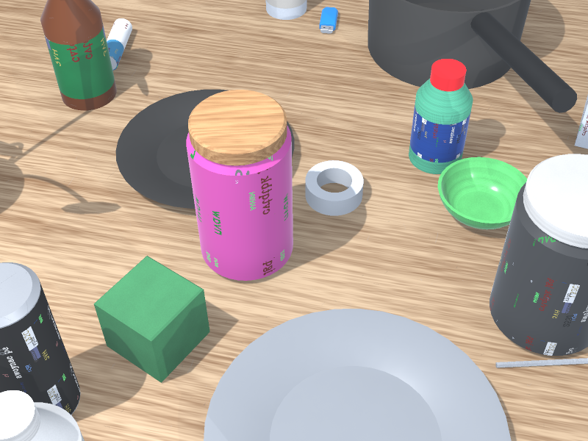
I need the actual distance from the jar near (242, 183) to the plug near (328, 20), not the on-screen one.
Answer: ~40.1 cm
The can near (32, 342) from the point at (409, 91), distance?
Answer: roughly 49.1 cm
Estimate depth: the can near (32, 342).
Answer: The can near (32, 342) sits about 52.0 cm away.
which is nearer, the plug near (328, 20) or the jar near (242, 183)
Answer: The closer one is the jar.
Give the depth of the point at (300, 178) relative to the camera.
Answer: Maybe 76.7 cm.
The point at (334, 373) is how far from the camera?
Answer: 61.7 cm, roughly.
Estimate, in the real 3D scene, the distance from the point at (334, 373) to the point at (314, 333).
Answer: I'd say 3.5 cm.
